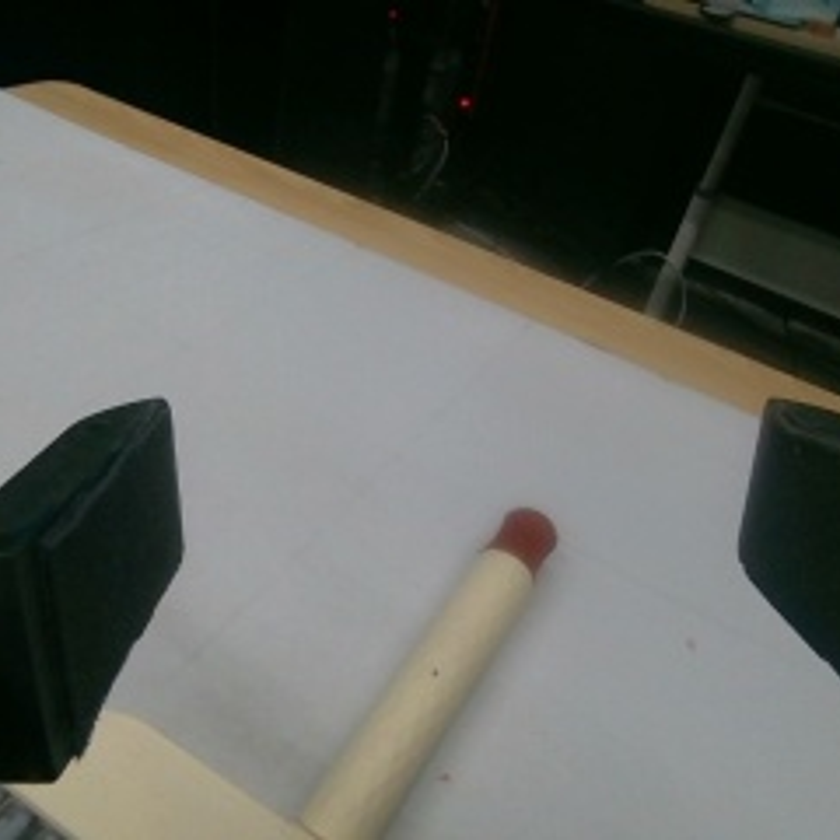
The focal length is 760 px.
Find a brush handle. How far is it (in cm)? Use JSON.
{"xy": [372, 771], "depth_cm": 19.8}
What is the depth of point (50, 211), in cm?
45.0
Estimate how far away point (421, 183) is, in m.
1.922
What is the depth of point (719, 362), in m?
0.463
